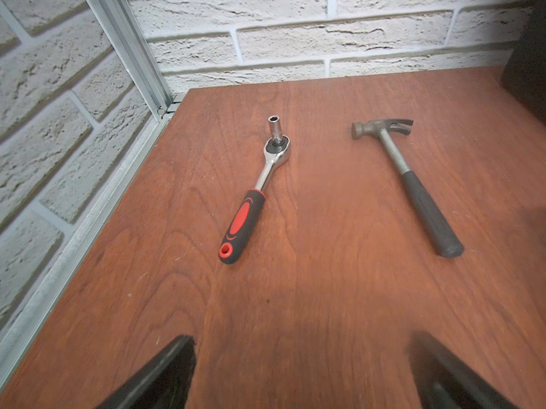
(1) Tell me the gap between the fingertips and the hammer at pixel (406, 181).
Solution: 17.1 centimetres
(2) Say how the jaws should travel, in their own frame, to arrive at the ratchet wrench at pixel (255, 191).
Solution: left by 4.6 centimetres, up by 0.5 centimetres, forward by 13.7 centimetres
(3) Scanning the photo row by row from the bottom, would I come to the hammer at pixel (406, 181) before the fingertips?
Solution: no
